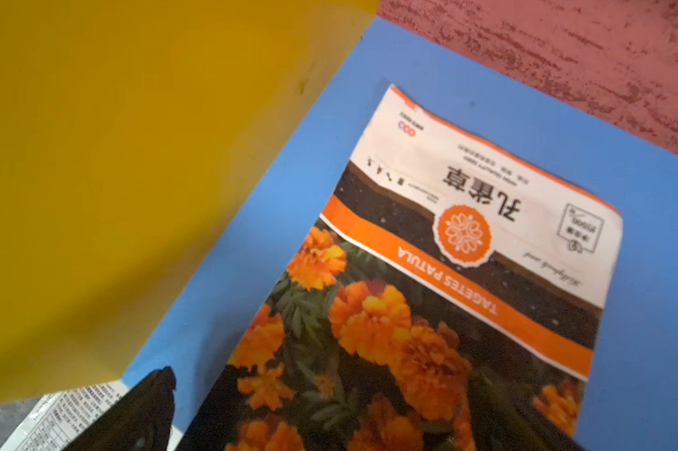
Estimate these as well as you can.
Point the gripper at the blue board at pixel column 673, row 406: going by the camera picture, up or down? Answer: down
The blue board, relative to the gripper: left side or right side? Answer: right
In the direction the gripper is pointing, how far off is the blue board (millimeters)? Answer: about 6 millimetres
